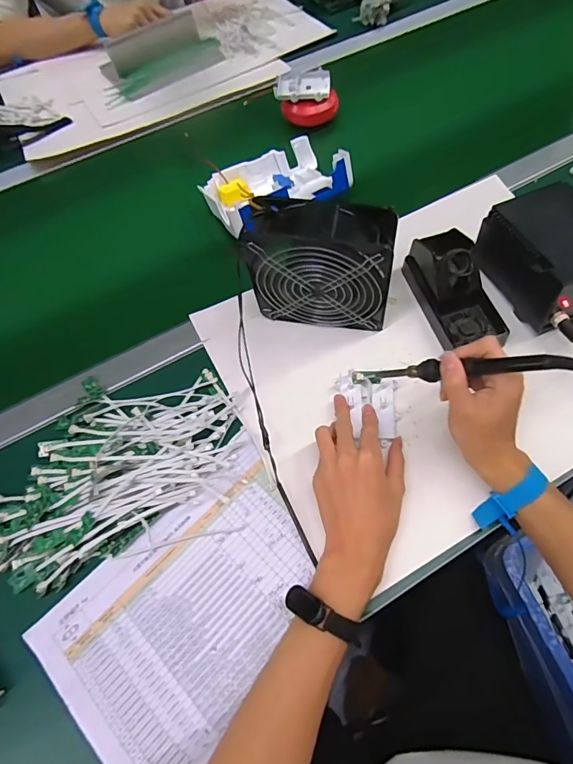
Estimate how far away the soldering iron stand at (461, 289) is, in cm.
51.7
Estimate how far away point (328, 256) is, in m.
0.455
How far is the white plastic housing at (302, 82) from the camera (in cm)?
69.7
